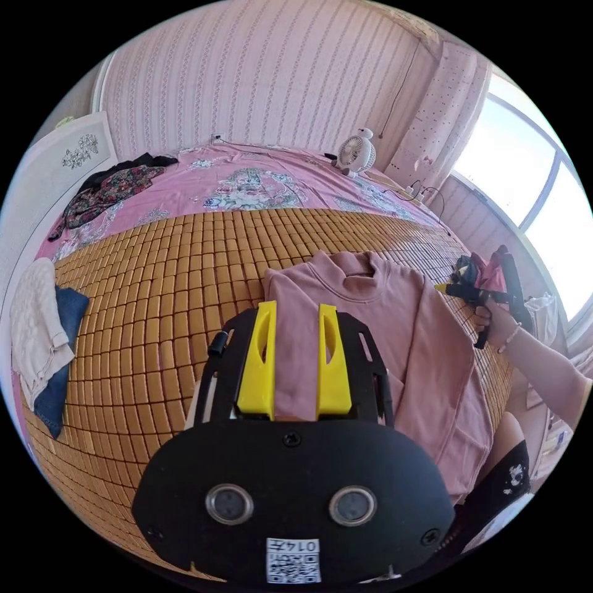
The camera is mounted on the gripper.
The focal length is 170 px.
In this image, the depth of pixel column 225, row 407 is roughly 5.7 centimetres.
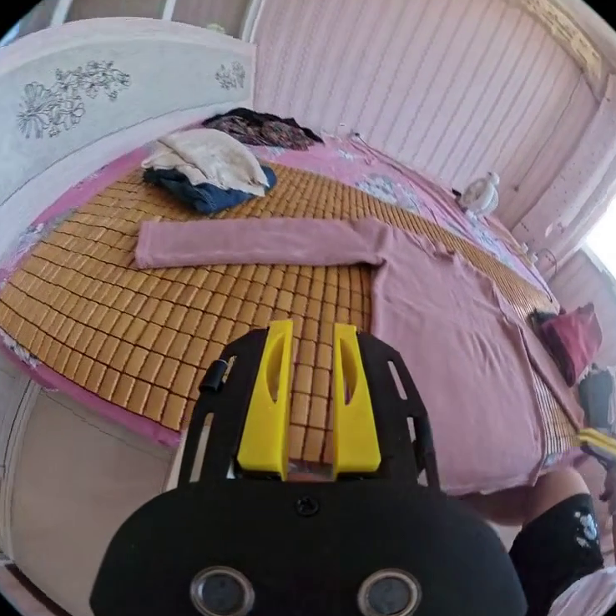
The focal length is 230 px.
In this image, the depth of pixel column 517, row 310 is roughly 56.5 centimetres.
